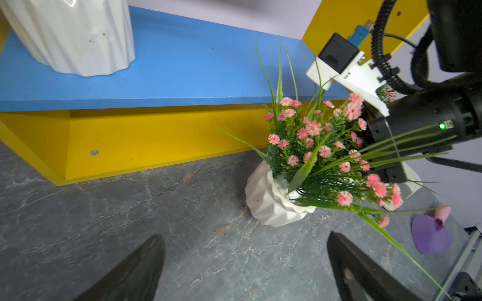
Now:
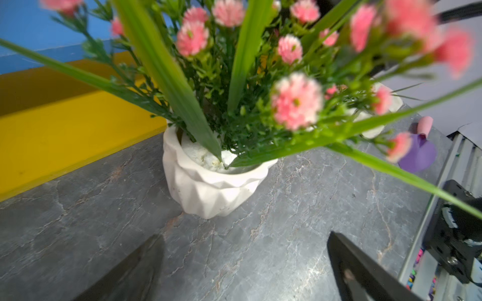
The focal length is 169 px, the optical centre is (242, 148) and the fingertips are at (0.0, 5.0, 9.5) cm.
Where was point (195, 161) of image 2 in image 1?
[275, 189]
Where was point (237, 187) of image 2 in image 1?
[297, 212]
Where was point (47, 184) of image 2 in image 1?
[142, 172]
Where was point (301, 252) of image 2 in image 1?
[319, 291]
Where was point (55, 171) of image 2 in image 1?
[150, 165]
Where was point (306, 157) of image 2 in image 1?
[331, 209]
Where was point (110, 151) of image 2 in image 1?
[186, 160]
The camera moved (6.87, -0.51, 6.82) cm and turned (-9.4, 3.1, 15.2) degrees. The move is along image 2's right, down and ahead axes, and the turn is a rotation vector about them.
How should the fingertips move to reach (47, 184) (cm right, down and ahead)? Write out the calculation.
In image 1: (142, 172)
Lens distortion: small
With the camera's turn undone = (142, 172) rotated by (9.4, -3.1, -15.2) degrees = (138, 172)
Parallax in x = 138 − 47 = 91 px
Pixels from centre = 138 − 242 = -104 px
Depth = (focal length × move right − pixels from centre × move ahead) / parallax = (169 × 6.87 − (-104) × 6.82) / 91 = (1161.03 − (-709.28)) / 91 = 1870.31 / 91 = 20.6 cm
Right of the camera ≈ -23.9 cm
Down from the camera ≈ 4.1 cm
From the fingertips = (right, down, depth) − fingertips = (-23.9, 4.1, 20.6) − (0.0, 5.0, 9.5) = (-23.9, -0.9, 11.1) cm
If I closed now, would that point be between the fingertips? no
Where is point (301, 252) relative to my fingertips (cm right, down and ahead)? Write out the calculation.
In image 1: (319, 291)
Lens distortion: small, but non-square pixels can throw off triangulation
Estimated depth ≈ 23.2 cm
Right of the camera ≈ 8.0 cm
Down from the camera ≈ 13.4 cm
From the fingertips = (right, down, depth) − fingertips = (8.0, 13.4, 23.2) − (0.0, 5.0, 9.5) = (8.0, 8.4, 13.7) cm
If I closed now, would that point be between the fingertips? no
